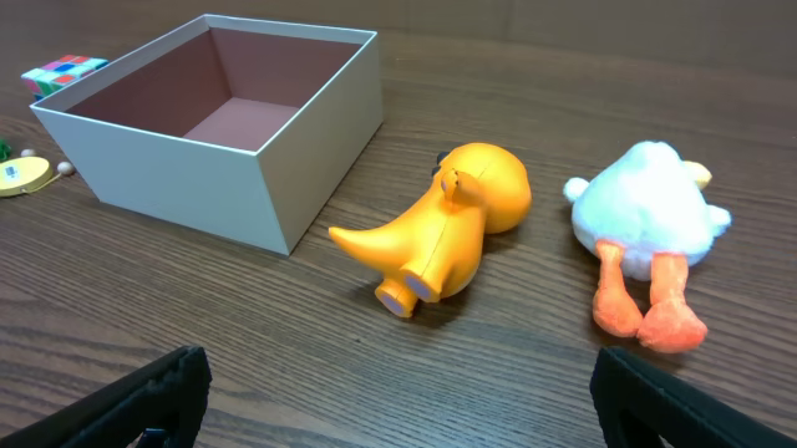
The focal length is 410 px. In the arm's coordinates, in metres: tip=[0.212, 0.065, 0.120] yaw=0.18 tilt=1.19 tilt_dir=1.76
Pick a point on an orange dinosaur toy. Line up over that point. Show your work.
Orange dinosaur toy: pixel (436, 237)
Going straight down, the gripper lands: below the picture
Error right in the picture ≈ 0.022 m
Error up in the picture ≈ 0.115 m
Picture right, in the arm's axes = (cos(yaw), sin(yaw)) = (cos(0.18), sin(0.18)) = (0.984, 0.179)
Picture up, in the arm's axes = (-sin(yaw), cos(yaw)) = (-0.179, 0.984)
Move = error right × picture right + error up × picture up = 0.022 × (0.984, 0.179) + 0.115 × (-0.179, 0.984) = (0.001, 0.117) m
New position = tip + move = (0.212, 0.065) + (0.001, 0.117) = (0.213, 0.182) m
Distance to move = √(0.001² + 0.117²) = 0.117 m
Lined up before moving (within 0.02 m)? 0.117 ≥ 0.02, so no
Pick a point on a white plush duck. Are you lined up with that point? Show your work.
White plush duck: pixel (648, 230)
Going straight down, the gripper lands: below the picture
Error right in the picture ≈ 0.149 m
Error up in the picture ≈ 0.123 m
Picture right, in the arm's axes = (cos(yaw), sin(yaw)) = (cos(0.18), sin(0.18)) = (0.984, 0.179)
Picture up, in the arm's axes = (-sin(yaw), cos(yaw)) = (-0.179, 0.984)
Move = error right × picture right + error up × picture up = 0.149 × (0.984, 0.179) + 0.123 × (-0.179, 0.984) = (0.125, 0.148) m
New position = tip + move = (0.212, 0.065) + (0.125, 0.148) = (0.337, 0.213) m
Distance to move = √(0.125² + 0.148²) = 0.194 m
Lined up (within 0.02 m)? 0.194 ≥ 0.02, so no
